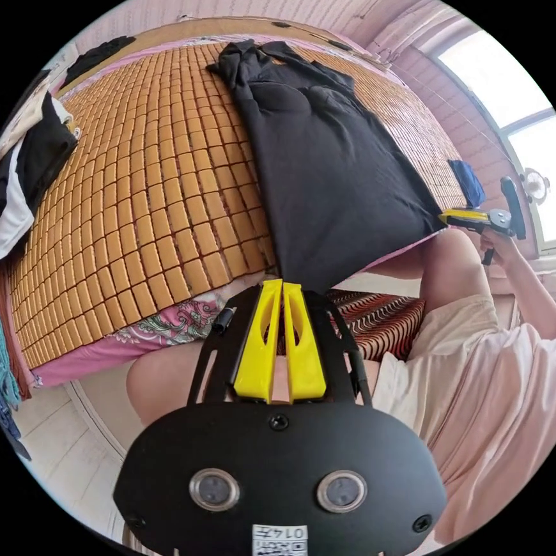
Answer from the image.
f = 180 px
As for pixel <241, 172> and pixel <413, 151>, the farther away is pixel <413, 151>.
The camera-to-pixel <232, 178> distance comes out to 22.7 centimeters.
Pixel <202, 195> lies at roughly 21.4 centimeters from the camera.
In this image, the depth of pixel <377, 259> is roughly 30.3 centimeters.
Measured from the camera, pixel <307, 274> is 24.8 centimeters away.
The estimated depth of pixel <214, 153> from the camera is 22.1 centimeters.
